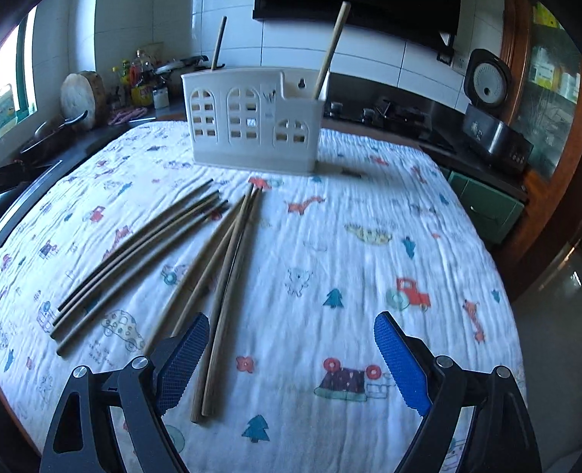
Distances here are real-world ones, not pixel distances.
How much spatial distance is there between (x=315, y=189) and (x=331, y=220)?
63mm

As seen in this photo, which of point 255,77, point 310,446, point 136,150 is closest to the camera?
point 310,446

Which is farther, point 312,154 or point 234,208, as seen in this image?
point 312,154

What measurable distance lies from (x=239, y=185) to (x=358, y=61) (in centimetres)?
100.6

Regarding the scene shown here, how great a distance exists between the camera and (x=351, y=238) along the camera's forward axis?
0.229m

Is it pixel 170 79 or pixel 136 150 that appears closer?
pixel 136 150

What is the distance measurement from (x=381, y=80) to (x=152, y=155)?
103.6cm

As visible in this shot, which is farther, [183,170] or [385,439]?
[183,170]

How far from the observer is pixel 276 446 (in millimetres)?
96

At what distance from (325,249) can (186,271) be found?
0.408ft

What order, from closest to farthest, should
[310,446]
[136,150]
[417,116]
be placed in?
[310,446]
[136,150]
[417,116]

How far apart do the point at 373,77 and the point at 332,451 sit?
1.231 metres

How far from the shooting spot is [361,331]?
0.517ft

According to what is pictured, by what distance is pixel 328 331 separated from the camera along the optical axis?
157 millimetres

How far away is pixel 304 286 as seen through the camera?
0.184 m

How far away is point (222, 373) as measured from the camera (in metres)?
0.129

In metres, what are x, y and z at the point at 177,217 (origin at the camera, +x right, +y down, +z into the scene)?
(-0.121, -0.022, 0.230)

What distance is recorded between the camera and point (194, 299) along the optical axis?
0.537ft

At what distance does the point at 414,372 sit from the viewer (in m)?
0.066

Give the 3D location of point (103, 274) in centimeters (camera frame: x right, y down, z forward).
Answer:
(-17.8, 3.2, 16.9)

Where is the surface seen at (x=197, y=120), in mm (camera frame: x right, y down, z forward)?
(-130, -166, 286)

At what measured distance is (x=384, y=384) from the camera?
128 millimetres

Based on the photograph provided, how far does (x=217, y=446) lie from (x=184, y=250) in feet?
0.544
